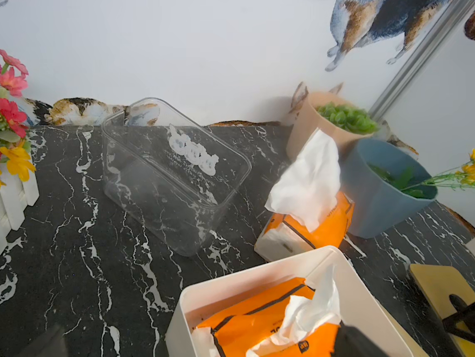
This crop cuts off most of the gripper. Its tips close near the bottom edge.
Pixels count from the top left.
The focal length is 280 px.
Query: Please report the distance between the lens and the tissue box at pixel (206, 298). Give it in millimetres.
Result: It's roughly 276 millimeters from the lens.
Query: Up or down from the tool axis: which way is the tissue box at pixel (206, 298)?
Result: It's down.
